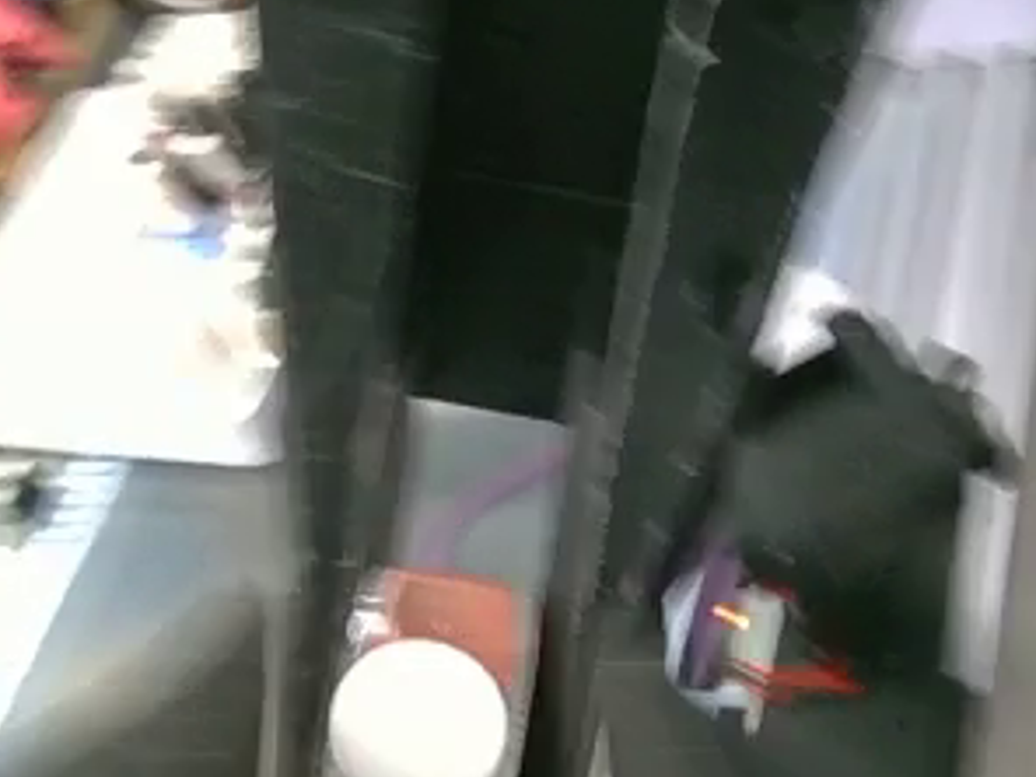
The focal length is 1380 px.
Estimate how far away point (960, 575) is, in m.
0.515
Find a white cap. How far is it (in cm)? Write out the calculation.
Pixel: (421, 715)
Endpoints: (330, 729), (505, 729)
Apparent span = 505 - 330 = 175 px
Physical span ~ 1.5 cm
Depth = focal length * physical span / apparent span = 1380 * 1.5 / 175 = 11.8 cm
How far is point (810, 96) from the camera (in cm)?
14.1
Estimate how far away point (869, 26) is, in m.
0.136
